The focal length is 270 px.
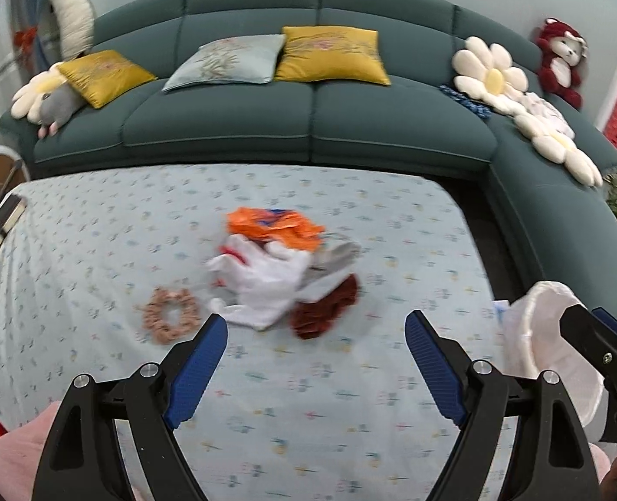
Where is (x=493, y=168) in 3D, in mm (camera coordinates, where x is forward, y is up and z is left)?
(766, 291, -672)

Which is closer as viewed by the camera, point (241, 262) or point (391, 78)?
point (241, 262)

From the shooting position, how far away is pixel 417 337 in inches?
4.03

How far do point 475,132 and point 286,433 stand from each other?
102.1 centimetres

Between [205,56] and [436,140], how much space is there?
0.893 meters

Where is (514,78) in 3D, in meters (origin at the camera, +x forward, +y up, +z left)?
(0.878, 0.914, -1.103)

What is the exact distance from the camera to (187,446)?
0.201 m

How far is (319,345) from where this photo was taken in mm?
283

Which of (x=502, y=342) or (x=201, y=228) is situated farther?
(x=201, y=228)

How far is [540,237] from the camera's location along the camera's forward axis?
54.4 centimetres

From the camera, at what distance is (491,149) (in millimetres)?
763

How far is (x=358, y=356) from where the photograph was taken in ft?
0.905

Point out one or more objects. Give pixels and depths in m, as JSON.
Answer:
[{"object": "orange wrapper", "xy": [274, 224], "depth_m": 0.320}, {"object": "dark red scrunchie", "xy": [326, 306], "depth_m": 0.273}, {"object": "pink scrunchie", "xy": [168, 315], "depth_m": 0.289}, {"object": "teal sofa", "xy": [313, 133], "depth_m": 0.774}, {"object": "patterned tablecloth", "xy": [313, 415], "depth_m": 0.236}, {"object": "crumpled white plastic bag", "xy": [266, 280], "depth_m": 0.288}]

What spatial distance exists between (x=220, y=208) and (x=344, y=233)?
0.194m

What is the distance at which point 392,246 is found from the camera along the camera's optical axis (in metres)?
0.369

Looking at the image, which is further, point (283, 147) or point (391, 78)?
point (391, 78)

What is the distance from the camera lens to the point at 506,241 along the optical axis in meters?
0.761

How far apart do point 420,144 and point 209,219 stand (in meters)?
0.710
